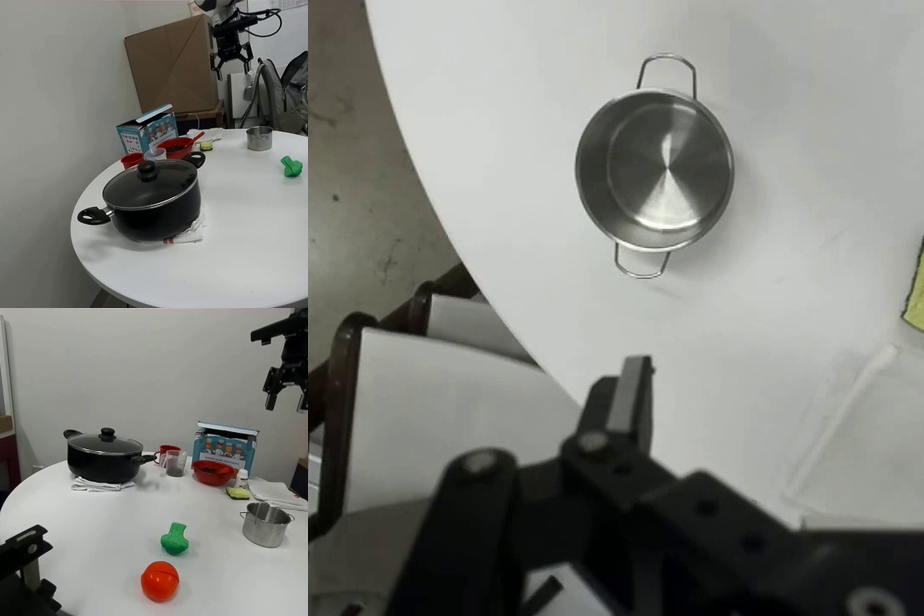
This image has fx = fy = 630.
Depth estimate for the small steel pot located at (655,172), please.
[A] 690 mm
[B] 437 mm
[B]
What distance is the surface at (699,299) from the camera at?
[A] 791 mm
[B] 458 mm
[B]
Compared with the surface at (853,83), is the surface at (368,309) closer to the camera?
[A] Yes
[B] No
[B]
